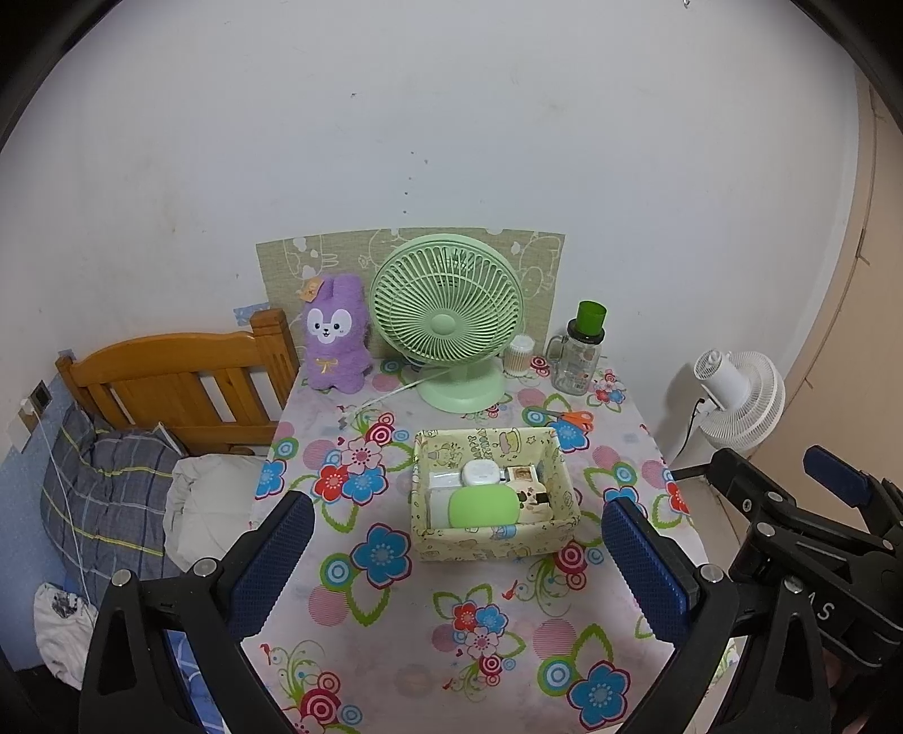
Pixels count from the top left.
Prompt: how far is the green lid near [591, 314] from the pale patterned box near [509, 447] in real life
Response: 279 mm

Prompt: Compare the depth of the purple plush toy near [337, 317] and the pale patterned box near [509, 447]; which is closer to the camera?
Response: The pale patterned box

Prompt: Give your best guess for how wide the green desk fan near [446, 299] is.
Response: 216 mm

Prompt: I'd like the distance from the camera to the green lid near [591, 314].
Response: 567 mm

